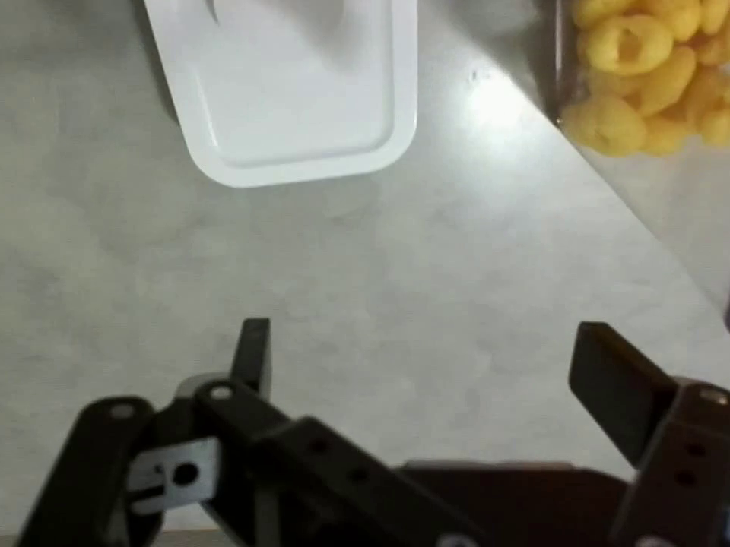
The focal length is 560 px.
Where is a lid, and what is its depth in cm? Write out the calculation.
Pixel: (307, 99)
Edge pixels: (169, 94), (417, 94)
Span in pixels = 417 - 169 = 248 px
True span ~ 12.2 cm
Distance = focal length * true span / span in pixels = 560 * 12.2 / 248 = 27.5 cm
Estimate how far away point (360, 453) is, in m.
0.09
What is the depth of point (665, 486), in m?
0.08
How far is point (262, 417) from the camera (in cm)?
10.6
